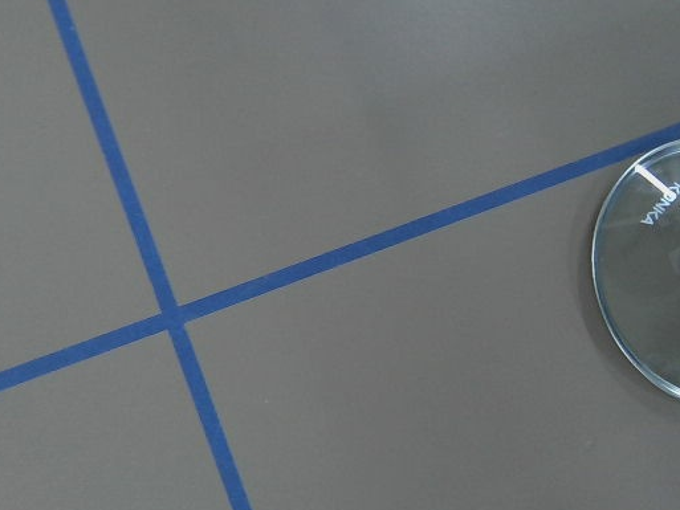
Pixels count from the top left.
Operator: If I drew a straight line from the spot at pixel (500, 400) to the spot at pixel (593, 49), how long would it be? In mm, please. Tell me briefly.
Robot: The spot at pixel (500, 400) and the spot at pixel (593, 49) are 237 millimetres apart.
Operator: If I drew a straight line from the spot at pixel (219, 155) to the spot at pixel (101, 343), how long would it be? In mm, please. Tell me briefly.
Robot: The spot at pixel (219, 155) and the spot at pixel (101, 343) are 130 millimetres apart.
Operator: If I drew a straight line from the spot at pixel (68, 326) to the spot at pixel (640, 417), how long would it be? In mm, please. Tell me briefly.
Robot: The spot at pixel (68, 326) and the spot at pixel (640, 417) are 350 millimetres apart.
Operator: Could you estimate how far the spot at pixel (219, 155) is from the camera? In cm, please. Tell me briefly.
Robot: From the lens, the spot at pixel (219, 155) is about 37.0 centimetres away.
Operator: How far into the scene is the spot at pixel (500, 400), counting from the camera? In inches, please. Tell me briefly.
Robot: The spot at pixel (500, 400) lies at roughly 14.8 inches from the camera.
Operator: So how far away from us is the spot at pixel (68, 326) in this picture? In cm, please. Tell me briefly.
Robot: Measured from the camera, the spot at pixel (68, 326) is 34.8 centimetres away.
